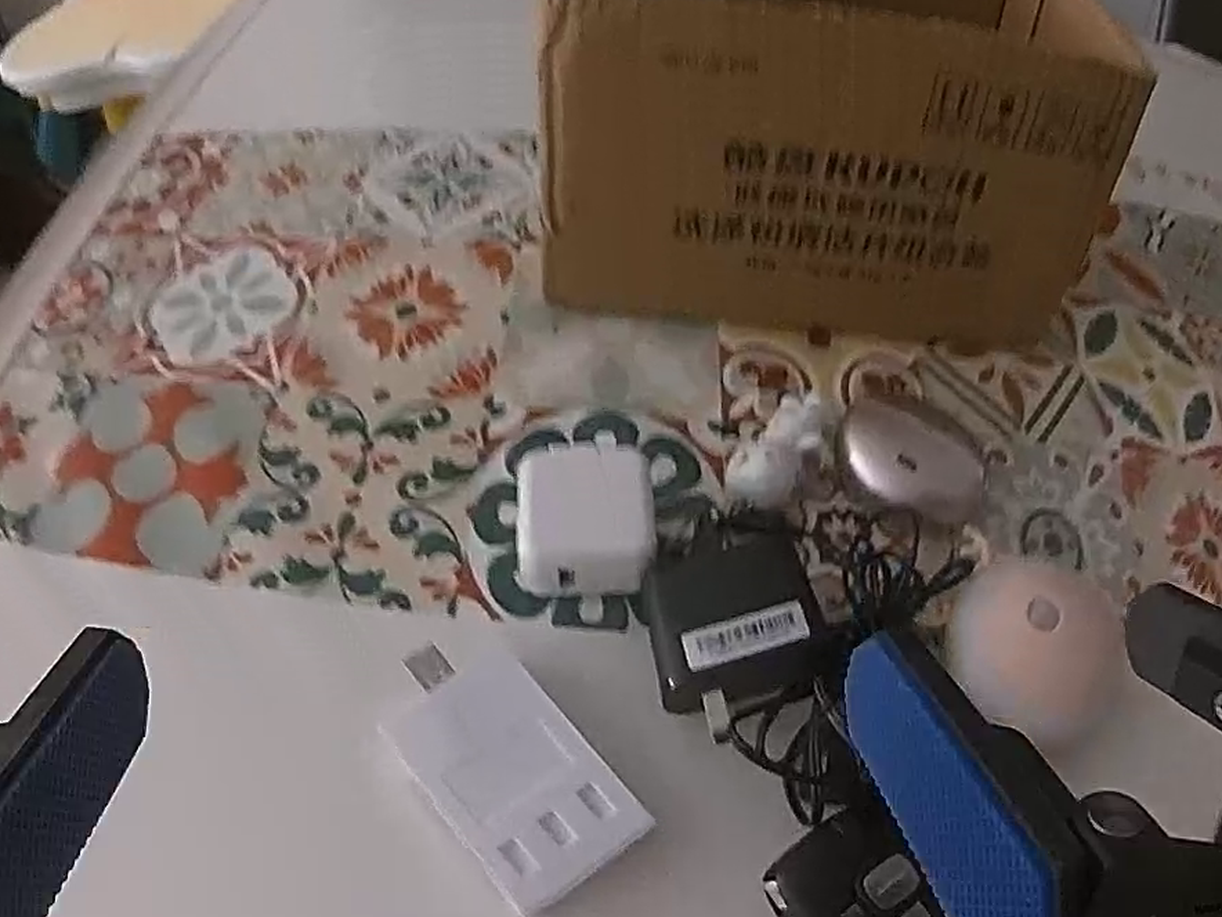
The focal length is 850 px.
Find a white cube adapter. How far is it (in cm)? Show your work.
Location: (579, 516)
Edge pixels: (582, 442), (589, 597)
Apparent span = √((589 − 582)² + (597 − 442)²) = 155 px
Real span ≈ 5.2 cm
Depth = focal length × real span ÷ apparent span = 850 × 5.2 ÷ 155 = 28.5 cm
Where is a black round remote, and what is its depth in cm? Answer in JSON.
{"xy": [853, 887], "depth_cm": 19.1}
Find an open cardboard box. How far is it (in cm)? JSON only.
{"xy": [825, 147], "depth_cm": 27.9}
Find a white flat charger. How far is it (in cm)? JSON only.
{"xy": [514, 776], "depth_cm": 23.1}
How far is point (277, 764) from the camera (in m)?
0.252
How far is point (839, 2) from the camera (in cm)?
36.3
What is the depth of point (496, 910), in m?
0.220
